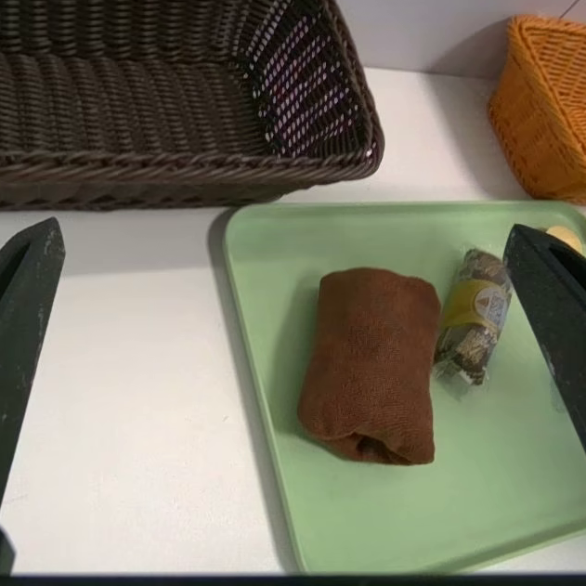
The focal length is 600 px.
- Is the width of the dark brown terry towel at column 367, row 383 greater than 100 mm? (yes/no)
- no
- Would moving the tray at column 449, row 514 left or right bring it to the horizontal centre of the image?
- left
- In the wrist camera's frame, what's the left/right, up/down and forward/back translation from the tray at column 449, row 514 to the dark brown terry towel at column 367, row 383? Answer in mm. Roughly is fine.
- 63 mm to the left, then 95 mm up, then 40 mm back
